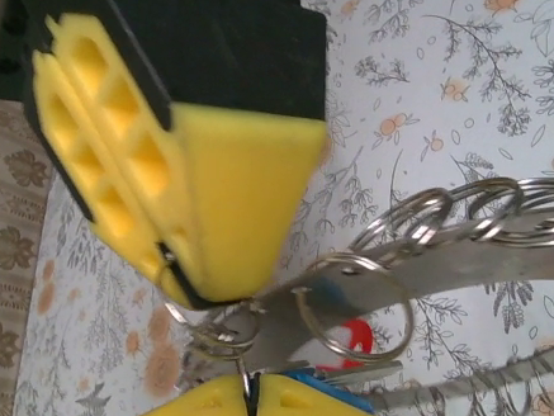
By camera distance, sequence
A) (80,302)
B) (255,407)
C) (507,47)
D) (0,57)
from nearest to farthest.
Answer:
(255,407) < (0,57) < (507,47) < (80,302)

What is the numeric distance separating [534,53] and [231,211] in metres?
0.28

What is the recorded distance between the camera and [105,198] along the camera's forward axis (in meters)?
0.11

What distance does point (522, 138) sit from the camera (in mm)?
289

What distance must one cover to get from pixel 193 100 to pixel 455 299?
0.772ft

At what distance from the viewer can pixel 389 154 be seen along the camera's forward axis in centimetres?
34.4

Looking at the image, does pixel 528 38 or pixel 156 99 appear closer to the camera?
pixel 156 99

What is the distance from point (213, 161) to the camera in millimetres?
86

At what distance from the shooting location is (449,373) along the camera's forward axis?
0.27 metres

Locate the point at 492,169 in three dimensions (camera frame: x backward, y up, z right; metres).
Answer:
(-0.293, 0.022, 0.124)

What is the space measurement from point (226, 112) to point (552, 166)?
9.53 inches

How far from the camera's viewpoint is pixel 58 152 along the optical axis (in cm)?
11.1

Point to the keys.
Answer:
(326, 379)

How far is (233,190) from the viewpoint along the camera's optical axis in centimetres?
9.1

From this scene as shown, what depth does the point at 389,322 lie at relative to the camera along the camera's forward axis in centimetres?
29.8

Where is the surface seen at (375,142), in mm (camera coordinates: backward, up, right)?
(-355, 46, 69)

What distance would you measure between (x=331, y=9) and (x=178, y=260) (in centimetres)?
39.9

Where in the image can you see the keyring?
(488, 227)

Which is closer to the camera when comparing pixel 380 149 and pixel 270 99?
pixel 270 99
